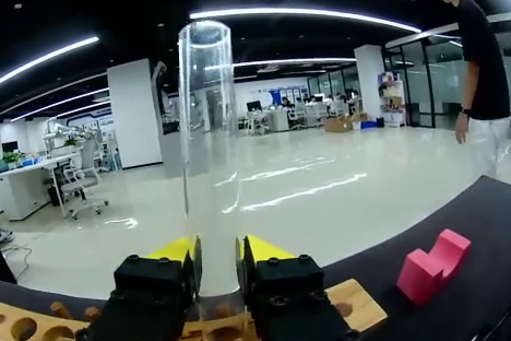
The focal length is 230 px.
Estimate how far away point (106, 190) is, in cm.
336.7
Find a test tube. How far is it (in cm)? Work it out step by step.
Location: (208, 91)
Endpoints: (184, 192), (239, 190)
Size in pixels = sqrt((239 - 184)^2 + (192 - 190)^2) = 55 px
Physical size: about 2.2 cm
Distance = focal length * physical size / size in pixels = 230 * 2.2 / 55 = 9.2 cm
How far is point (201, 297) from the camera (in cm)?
8.3
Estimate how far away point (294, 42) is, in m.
4.787
